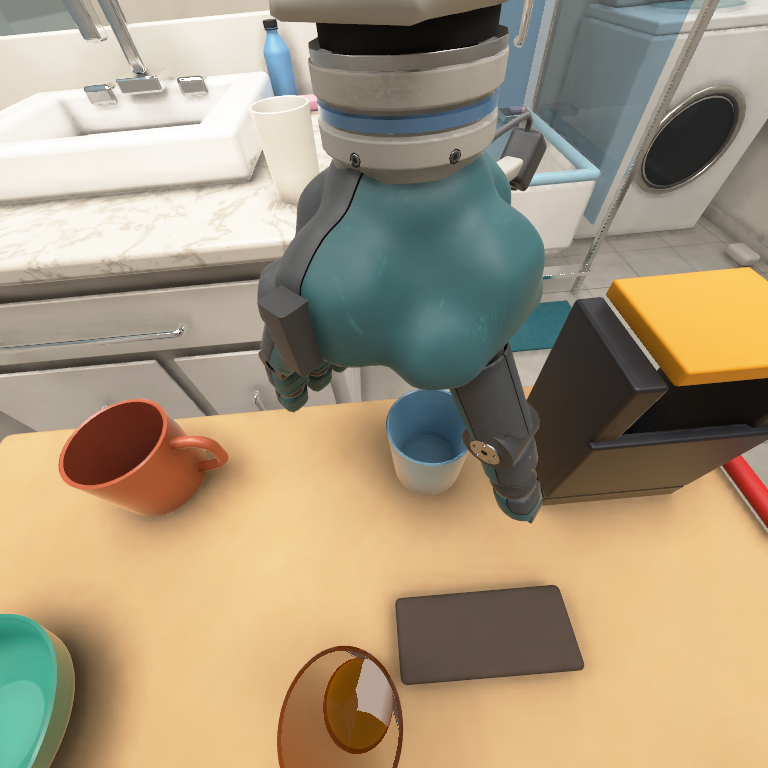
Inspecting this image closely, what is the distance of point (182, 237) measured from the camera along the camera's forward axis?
0.54 m

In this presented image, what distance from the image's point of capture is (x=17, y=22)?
1.07 m

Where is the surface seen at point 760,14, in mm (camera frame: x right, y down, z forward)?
(1459, -1432, 1304)

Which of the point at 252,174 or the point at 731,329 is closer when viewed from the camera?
the point at 731,329

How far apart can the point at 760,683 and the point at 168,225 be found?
0.86 m

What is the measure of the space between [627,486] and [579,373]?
0.453 ft

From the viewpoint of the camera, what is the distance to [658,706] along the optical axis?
23.6 cm

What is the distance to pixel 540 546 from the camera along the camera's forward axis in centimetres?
30.1

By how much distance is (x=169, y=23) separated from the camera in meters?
0.86

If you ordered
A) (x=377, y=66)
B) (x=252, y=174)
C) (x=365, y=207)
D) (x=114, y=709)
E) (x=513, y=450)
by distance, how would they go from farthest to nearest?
1. (x=252, y=174)
2. (x=114, y=709)
3. (x=513, y=450)
4. (x=365, y=207)
5. (x=377, y=66)

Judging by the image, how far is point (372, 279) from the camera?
4.38 inches

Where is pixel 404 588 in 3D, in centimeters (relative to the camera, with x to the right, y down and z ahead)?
(1.8, 17.5, 28.7)

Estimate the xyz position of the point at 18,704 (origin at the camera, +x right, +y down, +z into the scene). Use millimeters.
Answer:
(-273, 239, 251)

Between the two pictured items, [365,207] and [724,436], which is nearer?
[365,207]

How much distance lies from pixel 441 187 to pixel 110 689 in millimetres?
404

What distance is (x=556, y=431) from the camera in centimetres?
27.3

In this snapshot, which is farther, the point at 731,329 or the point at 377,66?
the point at 731,329

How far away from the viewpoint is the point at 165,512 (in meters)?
0.33

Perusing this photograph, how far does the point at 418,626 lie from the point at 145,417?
317 millimetres

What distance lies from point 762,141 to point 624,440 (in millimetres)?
2703

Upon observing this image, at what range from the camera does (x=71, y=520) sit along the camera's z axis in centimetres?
34.0

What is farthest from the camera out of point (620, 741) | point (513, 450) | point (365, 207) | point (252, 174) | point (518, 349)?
point (518, 349)

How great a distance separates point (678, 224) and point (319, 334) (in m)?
2.70
